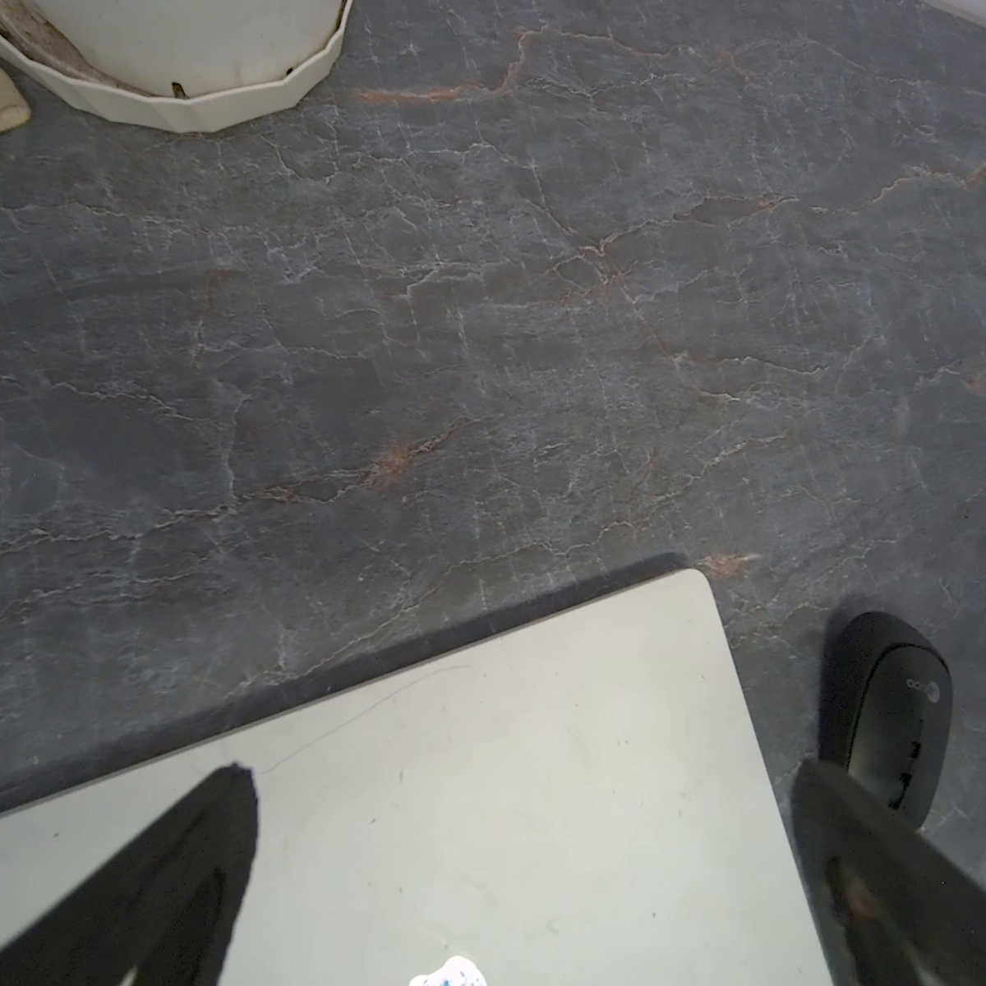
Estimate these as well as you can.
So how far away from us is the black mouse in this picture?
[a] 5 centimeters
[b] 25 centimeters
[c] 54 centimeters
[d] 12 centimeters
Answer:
b
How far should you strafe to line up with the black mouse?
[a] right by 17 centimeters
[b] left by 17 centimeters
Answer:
a
